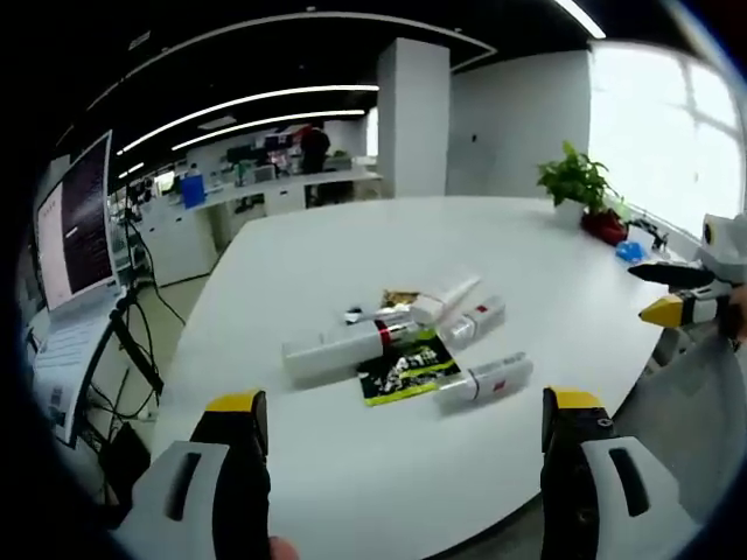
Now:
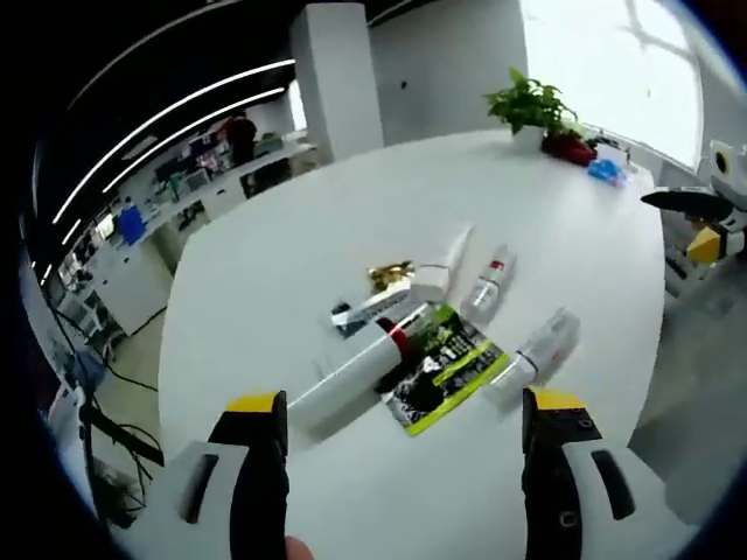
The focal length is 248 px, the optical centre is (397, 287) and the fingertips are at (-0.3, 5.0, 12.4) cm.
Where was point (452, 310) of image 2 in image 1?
[435, 333]
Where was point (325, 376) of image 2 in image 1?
[322, 345]
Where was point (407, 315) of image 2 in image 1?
[397, 324]
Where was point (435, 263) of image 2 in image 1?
[435, 296]
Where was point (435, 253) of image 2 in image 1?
[437, 289]
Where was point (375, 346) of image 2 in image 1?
[365, 337]
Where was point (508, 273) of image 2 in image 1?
[490, 317]
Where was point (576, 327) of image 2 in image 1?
[528, 370]
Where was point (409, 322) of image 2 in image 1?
[396, 329]
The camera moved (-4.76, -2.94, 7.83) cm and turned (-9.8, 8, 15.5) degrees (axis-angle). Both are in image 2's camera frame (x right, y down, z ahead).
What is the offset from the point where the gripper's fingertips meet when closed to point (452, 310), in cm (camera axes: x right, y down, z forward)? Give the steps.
Same point in image 1: (435, 333)
Lens distortion: small
With the camera's turn undone = (435, 333) rotated by (9.8, -8, -15.5) degrees = (405, 283)
Parallax in x = 405 - 452 = -47 px
Pixels from centre = 405 - 397 = 8 px
Depth = (focal length * move right - pixels from centre * move ahead) / parallax = (248 * (-4.76) - 8 * 7.83) / (-47) = (-1180.48 - 62.64) / (-47) = -1243.12 / (-47) = 26.4 cm
Right of the camera = (x - centre x) * depth / focal length = (452 - 397) * 26.4 / 248 = 5.9 cm
Down from the camera = (y - centre y) * depth / focal length = (310 - 287) * 26.4 / 248 = 2.4 cm
Offset = (right, down, depth) - fingertips = (5.9, 2.4, 26.4) - (-0.3, 5.0, 12.4) = (6.2, -2.6, 14.0) cm
Between the fingers? no
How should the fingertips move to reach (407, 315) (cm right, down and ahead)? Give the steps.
Same point in image 1: (397, 324)
Lens distortion: small
With the camera's turn undone = (397, 324) rotated by (9.8, -8, -15.5) degrees = (367, 285)
Parallax in x = 367 - 407 = -40 px
Pixels from centre = 367 - 397 = -30 px
Depth = (focal length * move right - pixels from centre * move ahead) / parallax = (248 * (-4.76) - (-30) * 7.83) / (-40) = (-1180.48 - (-234.9)) / (-40) = -945.58 / (-40) = 23.6 cm
Right of the camera = (x - centre x) * depth / focal length = (407 - 397) * 23.6 / 248 = 1.0 cm
Down from the camera = (y - centre y) * depth / focal length = (315 - 287) * 23.6 / 248 = 2.7 cm
Offset = (right, down, depth) - fingertips = (1.0, 2.7, 23.6) - (-0.3, 5.0, 12.4) = (1.3, -2.3, 11.2) cm
Between the fingers? no
